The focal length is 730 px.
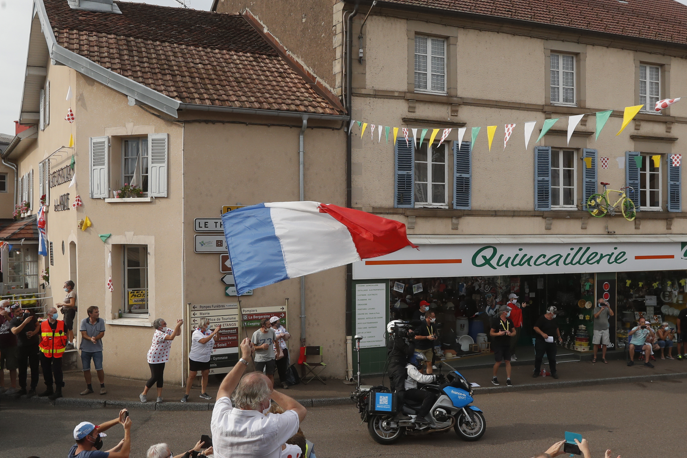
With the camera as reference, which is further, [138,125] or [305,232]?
[138,125]

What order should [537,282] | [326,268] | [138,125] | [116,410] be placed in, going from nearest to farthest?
[326,268] < [116,410] < [138,125] < [537,282]

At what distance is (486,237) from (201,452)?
12059 millimetres

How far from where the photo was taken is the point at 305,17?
17232mm

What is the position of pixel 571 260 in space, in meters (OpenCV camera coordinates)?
(5.72, 0.79, 17.86)

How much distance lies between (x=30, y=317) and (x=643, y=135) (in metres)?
15.0

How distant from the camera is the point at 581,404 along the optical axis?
43.6 feet

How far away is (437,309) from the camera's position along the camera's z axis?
17.4 m

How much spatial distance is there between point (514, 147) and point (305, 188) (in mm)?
5398

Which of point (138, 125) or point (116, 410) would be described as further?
point (138, 125)

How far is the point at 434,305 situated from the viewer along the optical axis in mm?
17292

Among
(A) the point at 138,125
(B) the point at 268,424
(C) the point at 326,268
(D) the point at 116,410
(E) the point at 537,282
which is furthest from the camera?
(E) the point at 537,282

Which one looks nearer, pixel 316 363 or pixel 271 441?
pixel 271 441

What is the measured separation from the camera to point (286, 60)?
17.9m

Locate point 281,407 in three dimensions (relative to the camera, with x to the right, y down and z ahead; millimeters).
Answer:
(-386, 1126, 4635)

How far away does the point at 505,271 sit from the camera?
56.2 feet

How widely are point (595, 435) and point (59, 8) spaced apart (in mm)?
15464

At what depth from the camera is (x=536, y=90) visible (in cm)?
1754

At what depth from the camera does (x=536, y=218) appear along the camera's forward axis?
57.7 ft

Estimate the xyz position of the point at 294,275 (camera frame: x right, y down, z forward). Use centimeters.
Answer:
(-41, 39, 617)

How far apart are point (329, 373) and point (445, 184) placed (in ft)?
16.6

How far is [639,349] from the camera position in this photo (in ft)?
59.7

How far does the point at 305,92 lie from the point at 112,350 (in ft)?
22.1
